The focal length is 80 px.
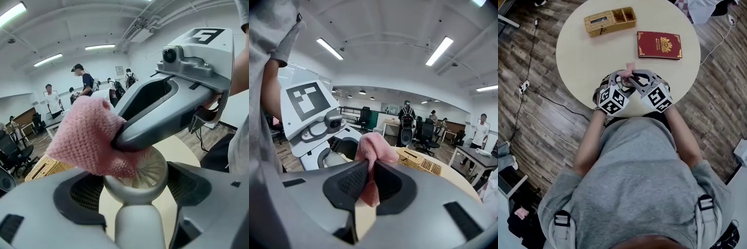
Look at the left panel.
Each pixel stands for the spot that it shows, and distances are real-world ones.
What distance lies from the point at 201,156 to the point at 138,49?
4.851 m

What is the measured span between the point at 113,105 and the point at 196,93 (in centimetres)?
103.1

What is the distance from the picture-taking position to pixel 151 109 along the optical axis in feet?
0.270

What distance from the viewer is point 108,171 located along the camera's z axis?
2.87 inches

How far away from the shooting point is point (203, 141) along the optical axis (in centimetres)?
119.6

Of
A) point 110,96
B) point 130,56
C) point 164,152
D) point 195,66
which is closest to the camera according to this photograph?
point 195,66

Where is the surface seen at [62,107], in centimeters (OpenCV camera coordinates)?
(-345.5, -94.2, 402.4)

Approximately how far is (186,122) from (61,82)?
530.1cm

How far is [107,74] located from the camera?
4.191 m

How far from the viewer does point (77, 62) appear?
3.406m

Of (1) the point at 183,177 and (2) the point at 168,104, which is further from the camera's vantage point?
(2) the point at 168,104

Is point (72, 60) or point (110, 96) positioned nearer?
point (110, 96)

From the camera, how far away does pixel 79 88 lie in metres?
4.015

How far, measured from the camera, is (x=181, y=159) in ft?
0.964

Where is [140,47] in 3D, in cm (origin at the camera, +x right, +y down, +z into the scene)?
(65.0, -369.1, 299.1)

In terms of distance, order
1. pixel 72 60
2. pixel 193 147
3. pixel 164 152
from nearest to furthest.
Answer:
1. pixel 164 152
2. pixel 193 147
3. pixel 72 60

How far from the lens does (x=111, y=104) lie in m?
1.045

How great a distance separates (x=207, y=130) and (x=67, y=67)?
20.100 ft

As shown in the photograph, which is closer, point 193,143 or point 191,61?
point 191,61

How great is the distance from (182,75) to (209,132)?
2207 mm

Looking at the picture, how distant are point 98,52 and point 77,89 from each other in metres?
2.329

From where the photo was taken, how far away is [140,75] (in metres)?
3.890

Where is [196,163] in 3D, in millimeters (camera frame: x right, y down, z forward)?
(296, 166, 251)
